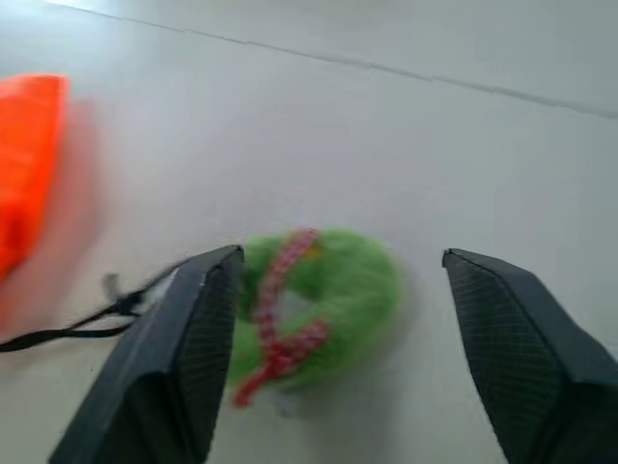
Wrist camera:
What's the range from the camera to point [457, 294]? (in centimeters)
Seen from the camera, point [457, 294] lies at a depth of 9.5 cm.
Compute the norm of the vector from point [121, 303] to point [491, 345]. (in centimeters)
The 3D distance between point [121, 303] and point [491, 345] comes to 12.1 cm.
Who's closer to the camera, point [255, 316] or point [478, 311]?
Of point [255, 316] and point [478, 311], the shallower in depth is point [478, 311].
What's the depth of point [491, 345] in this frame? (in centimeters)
Point [491, 345] appears at a camera distance of 7.6 cm.
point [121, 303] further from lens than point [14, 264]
No
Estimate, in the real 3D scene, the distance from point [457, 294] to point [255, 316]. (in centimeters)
Going straight from point [457, 294] to point [255, 316] covers 5.8 cm.
